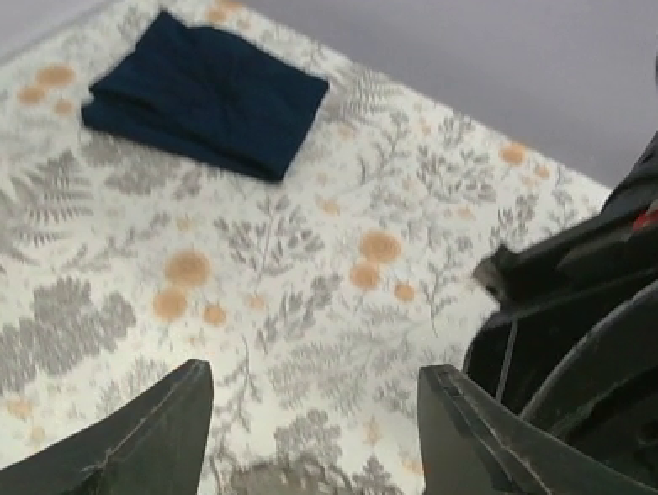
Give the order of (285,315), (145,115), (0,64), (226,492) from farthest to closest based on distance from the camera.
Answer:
1. (0,64)
2. (145,115)
3. (285,315)
4. (226,492)

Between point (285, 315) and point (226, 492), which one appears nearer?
point (226, 492)

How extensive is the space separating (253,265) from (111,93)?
243mm

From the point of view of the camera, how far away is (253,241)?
0.613m

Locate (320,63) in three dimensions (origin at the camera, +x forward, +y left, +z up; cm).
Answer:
(81.0, 1.0, 22.2)

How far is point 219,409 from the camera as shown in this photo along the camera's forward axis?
1.638 ft

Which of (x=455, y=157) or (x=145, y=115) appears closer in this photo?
(x=145, y=115)

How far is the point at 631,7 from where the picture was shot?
2.209 feet

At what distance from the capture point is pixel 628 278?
0.624ft

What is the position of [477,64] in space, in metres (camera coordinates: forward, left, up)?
(0.797, -0.177, 0.217)

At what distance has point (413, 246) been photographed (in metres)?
0.638

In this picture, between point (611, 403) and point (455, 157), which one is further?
point (455, 157)

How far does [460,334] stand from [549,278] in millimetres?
356

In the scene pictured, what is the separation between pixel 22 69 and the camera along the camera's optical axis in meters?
0.721

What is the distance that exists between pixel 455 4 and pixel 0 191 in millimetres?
527

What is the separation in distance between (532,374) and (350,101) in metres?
0.588

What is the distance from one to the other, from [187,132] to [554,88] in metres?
0.419

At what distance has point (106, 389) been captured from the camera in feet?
1.627

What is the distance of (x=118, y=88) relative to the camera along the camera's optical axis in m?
0.675

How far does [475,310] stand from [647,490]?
1.746 feet

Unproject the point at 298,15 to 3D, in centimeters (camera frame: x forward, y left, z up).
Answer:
(88.8, 4.0, 30.5)

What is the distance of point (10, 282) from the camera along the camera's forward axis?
0.545m

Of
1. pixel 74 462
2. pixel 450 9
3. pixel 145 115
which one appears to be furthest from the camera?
pixel 450 9
